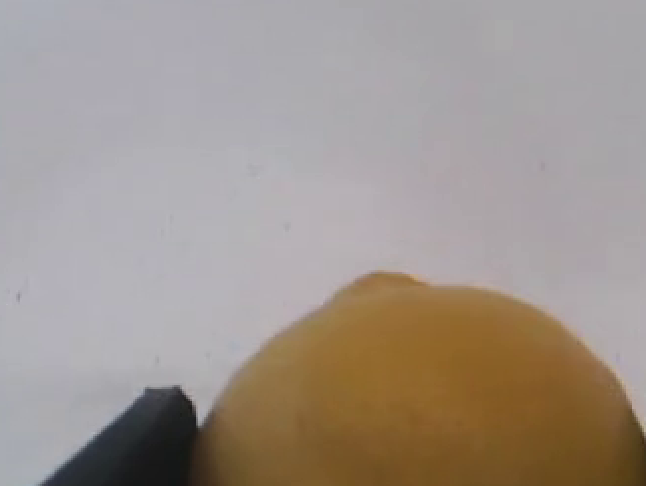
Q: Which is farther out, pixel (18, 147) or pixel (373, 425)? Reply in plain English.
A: Probably pixel (18, 147).
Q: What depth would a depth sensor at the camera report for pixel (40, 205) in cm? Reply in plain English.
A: Pixel (40, 205) sits about 31.5 cm away.
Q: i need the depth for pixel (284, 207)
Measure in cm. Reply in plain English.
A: Close to 27.4 cm.
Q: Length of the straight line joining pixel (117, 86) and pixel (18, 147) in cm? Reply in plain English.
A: roughly 4.1 cm
